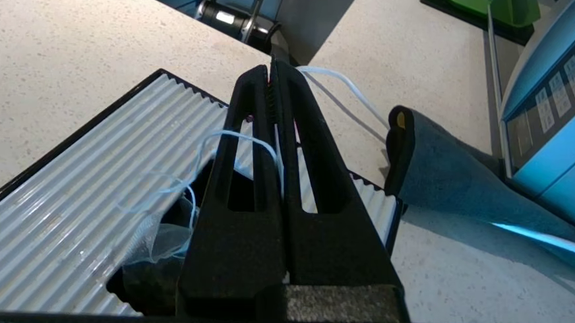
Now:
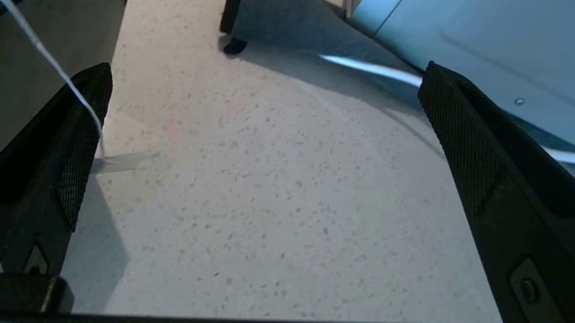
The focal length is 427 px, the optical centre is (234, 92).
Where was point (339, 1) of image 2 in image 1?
[487, 143]
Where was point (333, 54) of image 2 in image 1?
[501, 222]
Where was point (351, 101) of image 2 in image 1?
[520, 269]
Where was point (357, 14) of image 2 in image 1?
[519, 176]
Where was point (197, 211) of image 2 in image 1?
out of view
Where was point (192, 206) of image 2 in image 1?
out of view
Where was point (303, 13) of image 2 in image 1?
[467, 181]
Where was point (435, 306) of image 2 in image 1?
out of view
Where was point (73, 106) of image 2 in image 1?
on the gripper
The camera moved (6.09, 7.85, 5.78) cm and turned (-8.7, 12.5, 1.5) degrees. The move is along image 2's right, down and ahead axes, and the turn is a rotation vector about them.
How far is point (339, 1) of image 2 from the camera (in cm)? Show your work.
Match in image 1: (487, 143)
Lens distortion: small
Corrected for the turn = (487, 143) rotated by (8.7, -12.5, -1.5) degrees = (373, 71)
Shift in y = 71 - 1 = 70 px
Pixels from centre = 71 - 92 = -21 px
Depth = (focal length · move down - pixels from centre · move ahead) / shift = (427 · 7.85 - (-21) · 5.78) / 70 = (3351.95 - (-121.38)) / 70 = 3473.33 / 70 = 49.6 cm
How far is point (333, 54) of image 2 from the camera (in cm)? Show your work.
Match in image 1: (501, 222)
Lens distortion: small
Corrected for the turn = (501, 222) rotated by (8.7, -12.5, -1.5) degrees = (382, 139)
Shift in y = 139 - 54 = 85 px
Pixels from centre = 139 - 92 = 47 px
Depth = (focal length · move down - pixels from centre · move ahead) / shift = (427 · 7.85 - 47 · 5.78) / 85 = (3351.95 - 271.66) / 85 = 3080.29 / 85 = 36.2 cm
